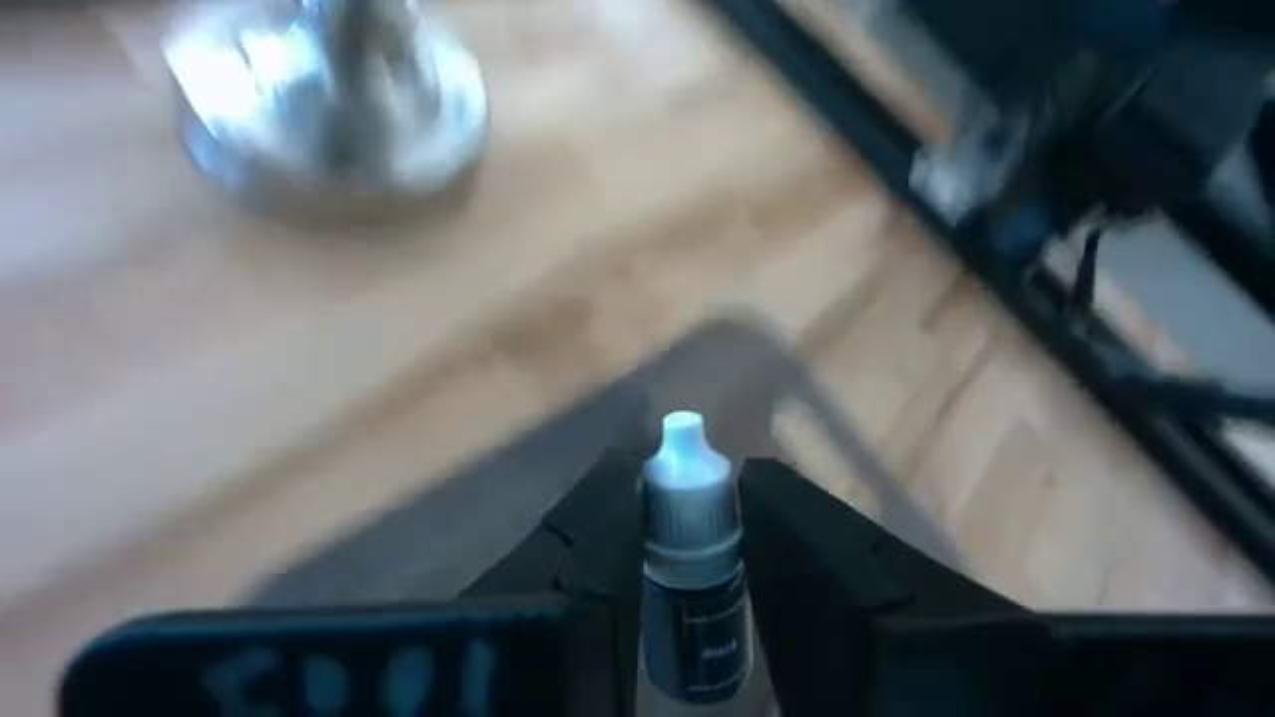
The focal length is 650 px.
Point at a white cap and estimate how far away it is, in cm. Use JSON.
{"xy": [688, 488], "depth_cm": 9.5}
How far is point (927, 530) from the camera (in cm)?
32.9
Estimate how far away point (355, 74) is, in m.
0.258
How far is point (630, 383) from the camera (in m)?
0.297
